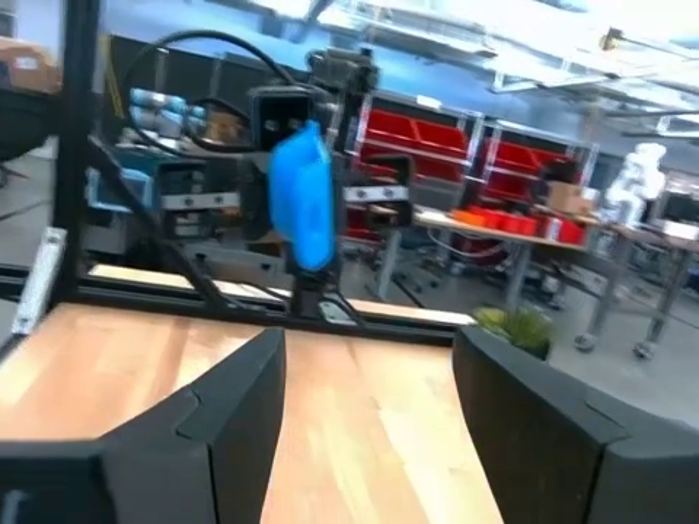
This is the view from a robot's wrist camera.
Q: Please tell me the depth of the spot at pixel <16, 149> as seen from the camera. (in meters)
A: 3.96
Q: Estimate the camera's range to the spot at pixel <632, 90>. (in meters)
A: 4.91
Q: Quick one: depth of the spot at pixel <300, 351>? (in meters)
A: 0.66
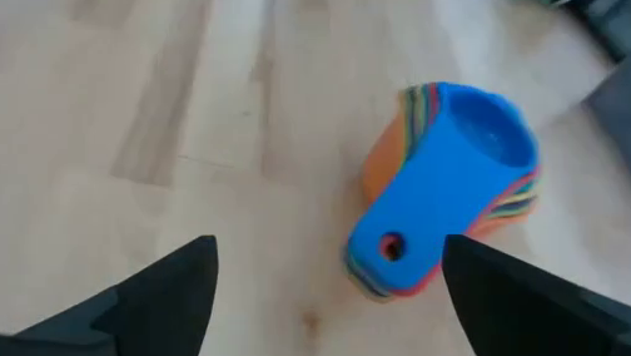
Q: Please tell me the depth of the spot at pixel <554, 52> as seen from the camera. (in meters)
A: 0.51
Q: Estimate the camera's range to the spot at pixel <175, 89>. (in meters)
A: 0.23
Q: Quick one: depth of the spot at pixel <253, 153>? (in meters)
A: 0.22
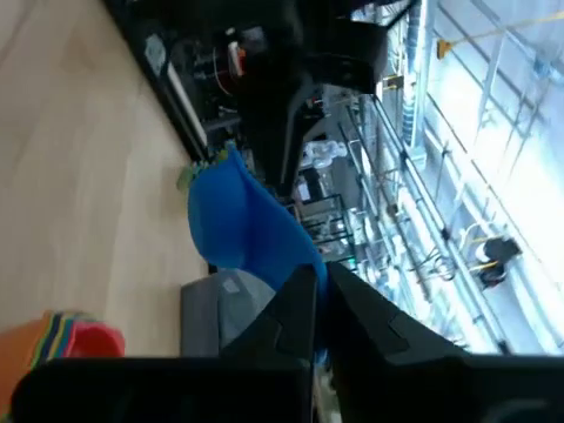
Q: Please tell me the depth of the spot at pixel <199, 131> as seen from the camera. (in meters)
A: 0.85
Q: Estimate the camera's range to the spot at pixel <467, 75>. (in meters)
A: 3.97
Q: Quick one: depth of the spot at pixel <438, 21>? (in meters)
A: 4.28
